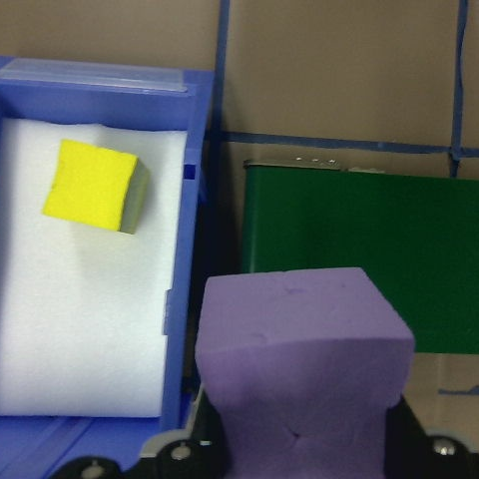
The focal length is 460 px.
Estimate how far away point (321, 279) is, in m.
0.162
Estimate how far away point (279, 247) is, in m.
0.382
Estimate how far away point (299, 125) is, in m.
0.461
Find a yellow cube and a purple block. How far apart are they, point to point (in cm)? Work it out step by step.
Yellow cube: pixel (100, 184), depth ≈ 35.3 cm
Purple block: pixel (303, 351), depth ≈ 12.7 cm
Gap across the image ≈ 15.4 cm
Depth gap = 35.3 - 12.7 = 22.6 cm
Total distance = √(gap across the image² + depth gap²) = √(15.4² + 22.6²) = 27.3 cm
